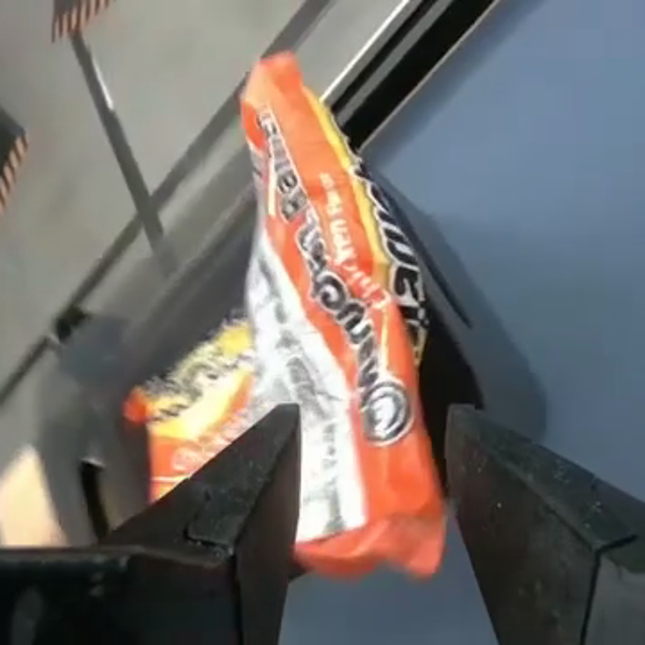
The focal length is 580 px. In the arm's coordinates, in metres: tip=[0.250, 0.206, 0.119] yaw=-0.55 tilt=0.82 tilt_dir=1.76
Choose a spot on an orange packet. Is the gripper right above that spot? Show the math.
Orange packet: at (335, 387)
Where the gripper would land: (423, 432)
Error right in the image ≈ -0.023 m
Error up in the image ≈ 0.012 m
Image right, in the arm's axes = (cos(yaw), sin(yaw)) = (cos(-0.55), sin(-0.55)) = (0.853, -0.523)
Image up, in the arm's axes = (-sin(yaw), cos(yaw)) = (0.523, 0.853)
Move = error right · image right + error up · image up = -0.023 · (0.853, -0.523) + 0.012 · (0.523, 0.853) = (-0.013, 0.022) m
New position = tip + move = (0.250, 0.206) + (-0.013, 0.022) = (0.237, 0.228) m
Length of the move = √((-0.013)² + 0.022²) = 0.026 m
Lined up (within 0.02 m)? 0.026 ≥ 0.02, so no
